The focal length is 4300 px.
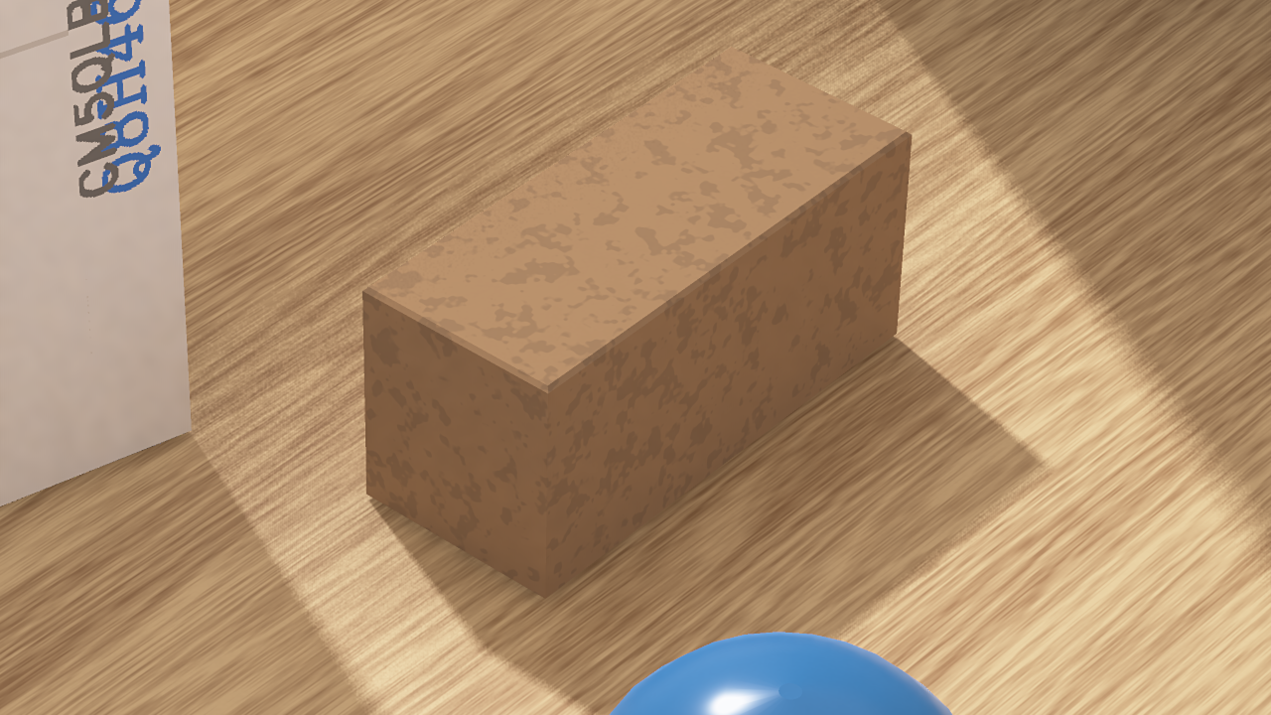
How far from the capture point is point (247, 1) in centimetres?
88.1

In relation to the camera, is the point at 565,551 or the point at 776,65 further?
the point at 776,65

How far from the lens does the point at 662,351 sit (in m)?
0.733

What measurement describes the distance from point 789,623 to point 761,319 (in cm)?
5.6

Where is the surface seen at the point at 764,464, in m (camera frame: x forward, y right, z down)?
(0.768, 0.023, 0.019)

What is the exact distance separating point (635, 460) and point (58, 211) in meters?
0.107

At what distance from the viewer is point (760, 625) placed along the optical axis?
0.734 metres

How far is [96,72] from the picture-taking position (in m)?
0.713

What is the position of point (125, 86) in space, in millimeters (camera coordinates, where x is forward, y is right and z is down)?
(718, -85, -45)

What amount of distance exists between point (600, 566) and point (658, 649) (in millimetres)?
24

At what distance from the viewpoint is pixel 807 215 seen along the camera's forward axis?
2.468 feet

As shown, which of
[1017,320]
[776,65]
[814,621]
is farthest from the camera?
[776,65]

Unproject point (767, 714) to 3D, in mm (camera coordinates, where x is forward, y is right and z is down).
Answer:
(620, 19, 51)

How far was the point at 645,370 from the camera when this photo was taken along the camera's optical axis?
0.731 metres

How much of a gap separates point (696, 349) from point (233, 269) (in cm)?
11.1

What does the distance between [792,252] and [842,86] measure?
0.115 meters

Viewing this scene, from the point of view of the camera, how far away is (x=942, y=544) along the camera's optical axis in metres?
0.752

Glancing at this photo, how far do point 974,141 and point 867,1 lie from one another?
53 mm

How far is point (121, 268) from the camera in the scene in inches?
29.11

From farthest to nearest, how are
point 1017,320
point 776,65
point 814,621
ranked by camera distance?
1. point 776,65
2. point 1017,320
3. point 814,621

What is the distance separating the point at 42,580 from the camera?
2.425 feet

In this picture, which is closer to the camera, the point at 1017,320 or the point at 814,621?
the point at 814,621

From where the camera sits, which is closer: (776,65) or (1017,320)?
(1017,320)
